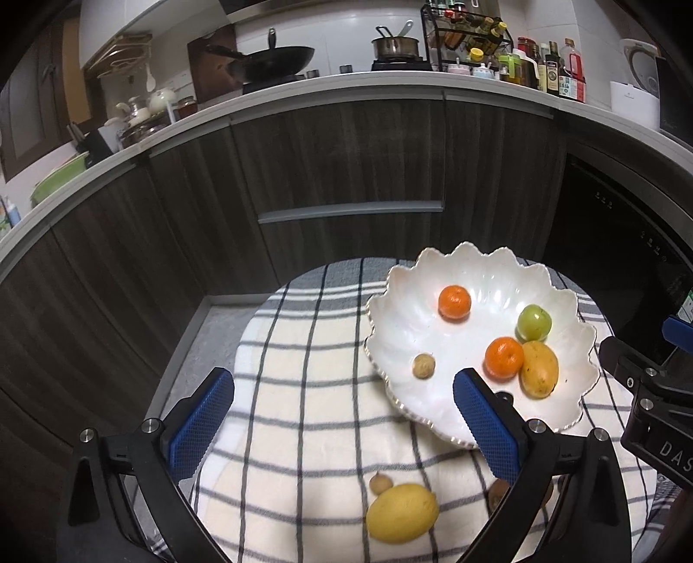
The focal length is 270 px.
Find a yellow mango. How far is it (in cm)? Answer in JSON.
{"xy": [539, 369], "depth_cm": 22.4}
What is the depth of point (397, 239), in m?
0.84
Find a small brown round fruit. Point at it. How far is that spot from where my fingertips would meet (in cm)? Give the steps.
Where the fingertips would meet: at (343, 364), depth: about 13.1 cm
Small brown round fruit: at (423, 366), depth: about 27.4 cm
Forward = object depth - fingertip depth = 27.4 - 13.1 = 14.3 cm
Right of the fingertips: about 8.8 cm
Down from the fingertips: about 4.3 cm
Straight-line distance = sqrt(forward^2 + right^2 + down^2) = sqrt(14.3^2 + 8.8^2 + 4.3^2) = 17.3 cm
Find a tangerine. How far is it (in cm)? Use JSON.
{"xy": [454, 301], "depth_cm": 32.1}
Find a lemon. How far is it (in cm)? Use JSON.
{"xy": [402, 512], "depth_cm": 14.9}
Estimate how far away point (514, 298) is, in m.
0.33
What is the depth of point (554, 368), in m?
0.22
